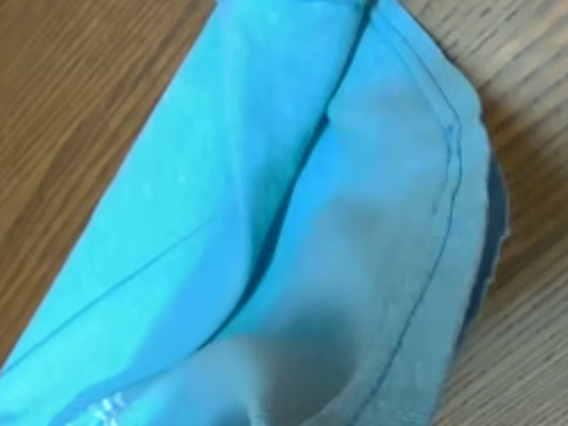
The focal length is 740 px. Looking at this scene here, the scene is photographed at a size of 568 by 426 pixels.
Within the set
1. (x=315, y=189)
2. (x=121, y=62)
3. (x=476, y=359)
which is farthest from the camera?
(x=121, y=62)

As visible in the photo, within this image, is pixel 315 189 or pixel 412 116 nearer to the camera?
pixel 412 116

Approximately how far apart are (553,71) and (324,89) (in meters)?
0.098

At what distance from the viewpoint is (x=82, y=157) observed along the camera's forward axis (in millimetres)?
393

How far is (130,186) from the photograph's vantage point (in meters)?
0.378

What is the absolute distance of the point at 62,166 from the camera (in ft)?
1.309

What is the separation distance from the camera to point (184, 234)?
370mm

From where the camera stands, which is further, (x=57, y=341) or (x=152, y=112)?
(x=57, y=341)

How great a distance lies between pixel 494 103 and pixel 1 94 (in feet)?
0.879

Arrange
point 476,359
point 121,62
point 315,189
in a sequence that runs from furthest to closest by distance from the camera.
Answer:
point 121,62, point 315,189, point 476,359

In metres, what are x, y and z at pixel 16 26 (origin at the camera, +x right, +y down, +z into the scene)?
(-0.144, -0.101, 0.405)

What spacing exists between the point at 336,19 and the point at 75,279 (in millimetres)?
194

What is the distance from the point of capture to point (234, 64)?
0.342 meters

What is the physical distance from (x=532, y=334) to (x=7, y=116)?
298mm

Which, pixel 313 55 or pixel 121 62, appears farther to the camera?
pixel 121 62

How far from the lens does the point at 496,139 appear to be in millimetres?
304

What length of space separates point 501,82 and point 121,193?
0.195m

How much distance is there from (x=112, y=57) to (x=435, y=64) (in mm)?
169

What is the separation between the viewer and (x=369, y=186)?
33.5 centimetres

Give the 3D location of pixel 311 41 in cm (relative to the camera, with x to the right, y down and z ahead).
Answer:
(1.2, -7.6, 32.9)

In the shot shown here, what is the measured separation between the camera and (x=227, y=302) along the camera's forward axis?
36.4cm

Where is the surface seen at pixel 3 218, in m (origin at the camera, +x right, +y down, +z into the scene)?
(-0.158, 0.003, 0.419)

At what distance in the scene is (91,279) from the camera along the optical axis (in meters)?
0.392
